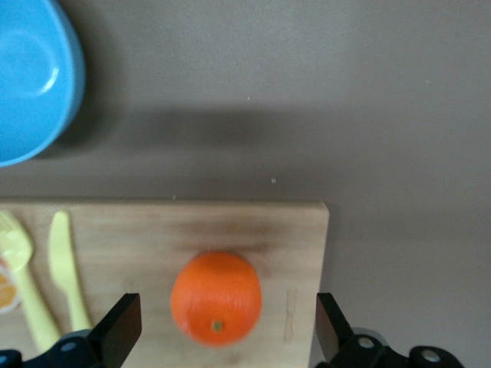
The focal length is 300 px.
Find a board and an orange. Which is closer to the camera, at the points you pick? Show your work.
Board: at (292, 238), depth ≈ 26.3 cm
Orange: at (215, 297), depth ≈ 22.1 cm
Depths: 22.1 < 26.3
Closer: orange
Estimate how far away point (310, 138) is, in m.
0.249
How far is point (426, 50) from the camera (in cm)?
23.0
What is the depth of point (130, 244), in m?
0.259
